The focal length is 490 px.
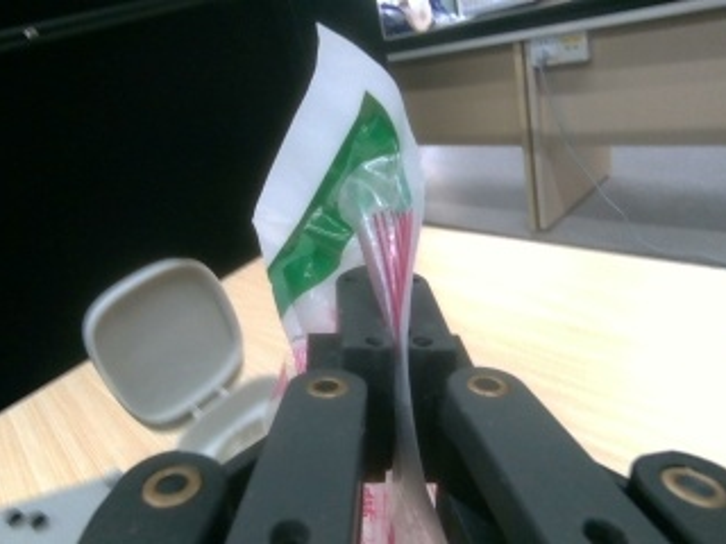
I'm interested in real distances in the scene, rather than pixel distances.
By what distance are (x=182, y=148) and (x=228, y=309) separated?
97.0 centimetres

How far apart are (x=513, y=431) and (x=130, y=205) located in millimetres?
1152

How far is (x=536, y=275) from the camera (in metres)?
0.479

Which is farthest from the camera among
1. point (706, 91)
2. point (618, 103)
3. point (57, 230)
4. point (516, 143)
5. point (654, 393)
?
point (516, 143)

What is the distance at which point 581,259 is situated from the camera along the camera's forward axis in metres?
0.487

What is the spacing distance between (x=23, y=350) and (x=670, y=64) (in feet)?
5.696

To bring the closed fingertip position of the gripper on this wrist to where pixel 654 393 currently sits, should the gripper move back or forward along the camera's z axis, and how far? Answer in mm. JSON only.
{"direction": "forward", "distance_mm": 220}

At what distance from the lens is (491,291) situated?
47.3 centimetres

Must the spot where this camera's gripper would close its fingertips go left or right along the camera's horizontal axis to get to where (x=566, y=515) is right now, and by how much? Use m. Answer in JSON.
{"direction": "right", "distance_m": 0.019}

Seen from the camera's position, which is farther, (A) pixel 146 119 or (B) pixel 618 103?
(B) pixel 618 103

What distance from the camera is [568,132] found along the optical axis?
162.4cm

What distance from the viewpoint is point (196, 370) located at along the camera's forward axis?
26.2 cm

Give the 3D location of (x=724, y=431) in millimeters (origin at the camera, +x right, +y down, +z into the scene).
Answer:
(209, 93, 298)

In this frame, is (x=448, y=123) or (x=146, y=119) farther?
(x=448, y=123)

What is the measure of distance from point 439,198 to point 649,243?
95.4 centimetres

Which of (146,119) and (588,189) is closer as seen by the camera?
(146,119)

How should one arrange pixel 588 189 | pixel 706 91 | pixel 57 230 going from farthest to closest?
pixel 588 189
pixel 706 91
pixel 57 230

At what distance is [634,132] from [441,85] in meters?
0.651

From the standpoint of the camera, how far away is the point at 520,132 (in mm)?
1705

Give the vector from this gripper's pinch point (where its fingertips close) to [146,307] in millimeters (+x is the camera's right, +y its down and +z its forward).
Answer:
(-108, 11, 123)

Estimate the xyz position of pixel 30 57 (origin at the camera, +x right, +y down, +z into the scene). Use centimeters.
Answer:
(-65.0, -42.0, 91.6)

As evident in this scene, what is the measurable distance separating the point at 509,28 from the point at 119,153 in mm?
1122

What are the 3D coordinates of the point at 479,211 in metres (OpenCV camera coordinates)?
(0.487, -0.253, 2.109)

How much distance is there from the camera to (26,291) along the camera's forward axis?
0.974 meters

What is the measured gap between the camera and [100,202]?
102.7 centimetres

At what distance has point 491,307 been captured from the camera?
45.2 cm

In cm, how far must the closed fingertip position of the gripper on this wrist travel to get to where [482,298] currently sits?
37.1
